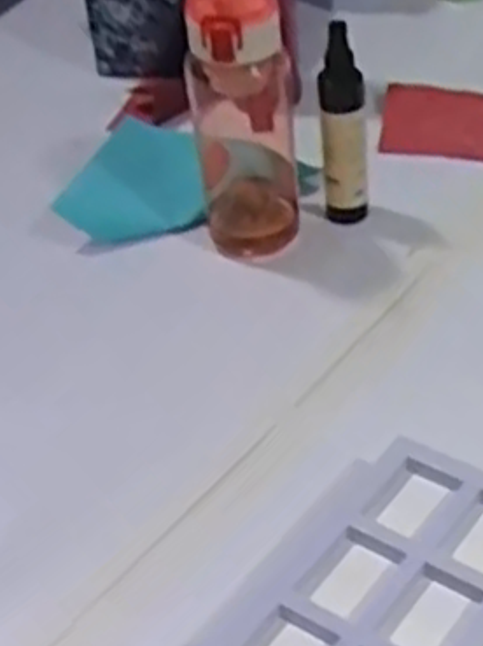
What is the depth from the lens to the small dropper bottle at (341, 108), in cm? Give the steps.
Edges: (336, 18), (350, 222)
Physical size parallel to the image plane ~ 15.8 cm
Size in the image = sqrt((350 - 336)**2 + (222 - 18)**2) = 204 px
Focal length ~ 1060 px
Distance from the camera = focal length * physical size / size in the image = 1060 * 15.8 / 204 = 82.1 cm
